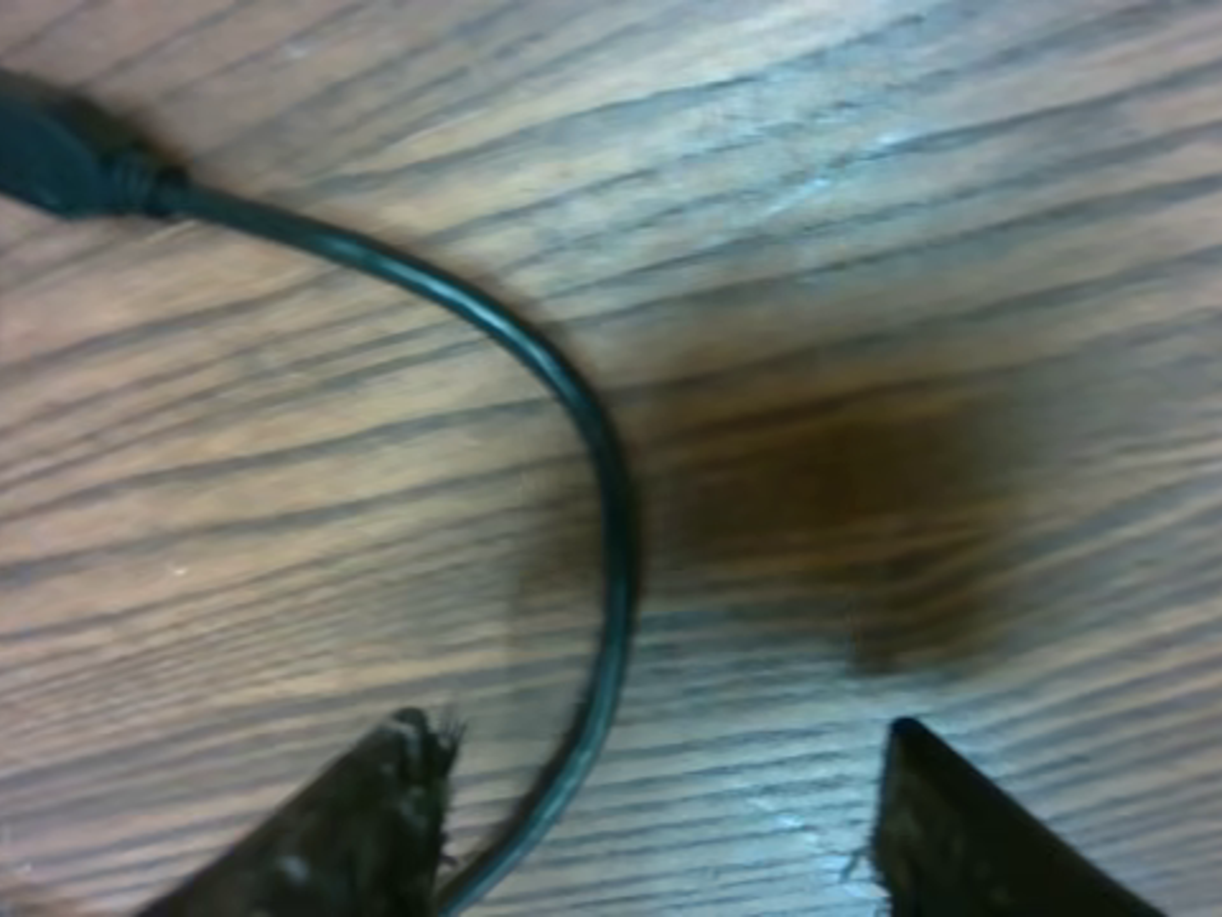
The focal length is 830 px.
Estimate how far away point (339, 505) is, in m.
0.12
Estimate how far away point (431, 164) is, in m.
0.11
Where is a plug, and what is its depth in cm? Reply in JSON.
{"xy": [24, 136], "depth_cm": 11.2}
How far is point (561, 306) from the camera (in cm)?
11.3
